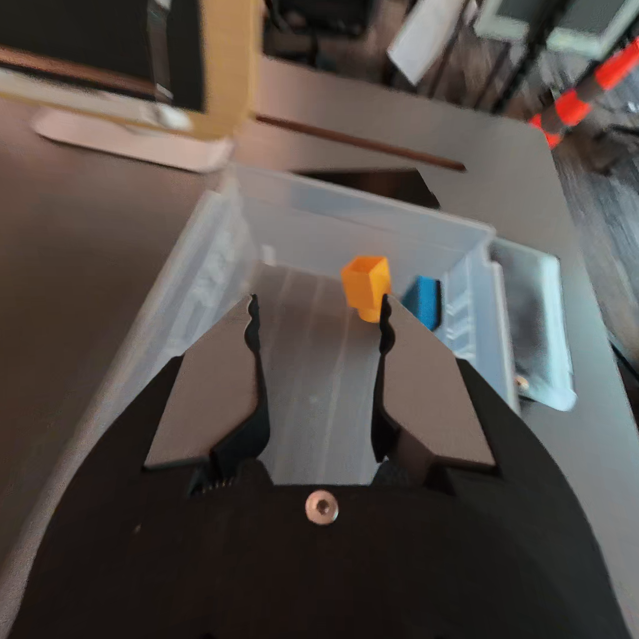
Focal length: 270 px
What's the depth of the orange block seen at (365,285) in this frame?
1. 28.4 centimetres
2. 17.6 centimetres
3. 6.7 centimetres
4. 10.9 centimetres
2.
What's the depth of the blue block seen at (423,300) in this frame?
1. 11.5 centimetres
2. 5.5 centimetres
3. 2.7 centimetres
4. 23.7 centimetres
4.
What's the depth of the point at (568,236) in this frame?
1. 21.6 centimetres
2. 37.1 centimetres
2.
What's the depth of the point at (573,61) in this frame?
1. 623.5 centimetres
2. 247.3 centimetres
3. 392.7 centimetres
2.
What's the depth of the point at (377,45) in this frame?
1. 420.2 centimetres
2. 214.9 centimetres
2.
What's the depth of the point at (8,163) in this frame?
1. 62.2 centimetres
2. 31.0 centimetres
2.
